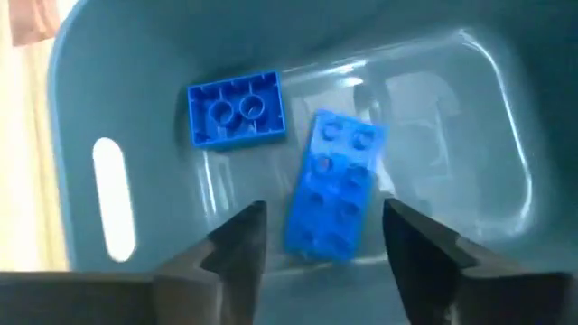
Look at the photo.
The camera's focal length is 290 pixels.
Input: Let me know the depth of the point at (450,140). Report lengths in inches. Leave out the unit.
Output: 6.3
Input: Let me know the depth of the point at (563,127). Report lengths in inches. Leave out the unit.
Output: 5.5
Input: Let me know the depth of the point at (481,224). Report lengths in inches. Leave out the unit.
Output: 6.0
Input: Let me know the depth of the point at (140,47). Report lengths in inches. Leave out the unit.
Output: 4.8
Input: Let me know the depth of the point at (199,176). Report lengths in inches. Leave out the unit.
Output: 6.4
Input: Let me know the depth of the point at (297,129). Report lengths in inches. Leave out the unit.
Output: 6.5
